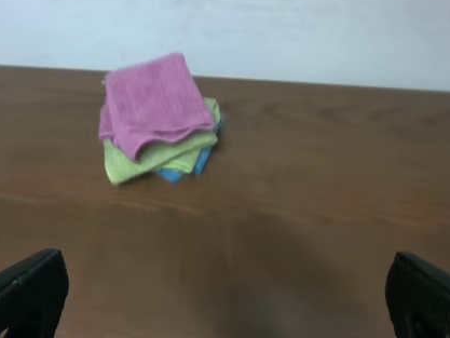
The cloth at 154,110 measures 14.8 centimetres across.
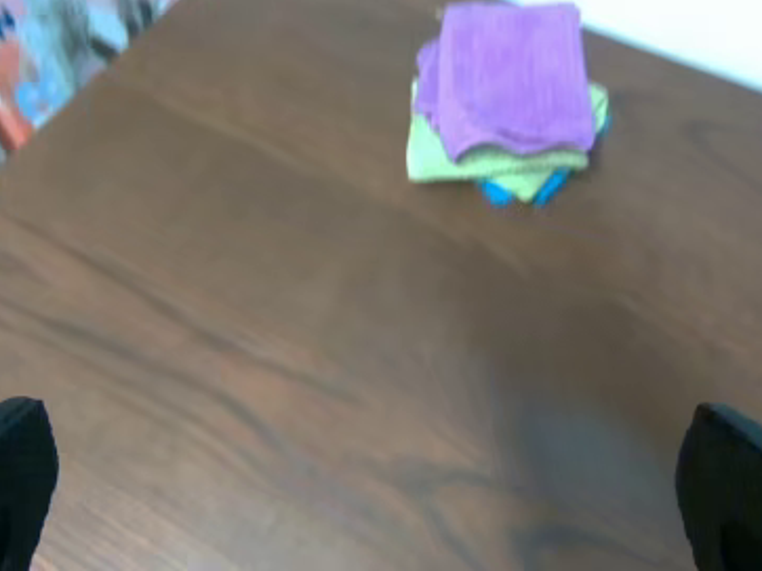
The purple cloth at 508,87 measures 14.6 centimetres across.
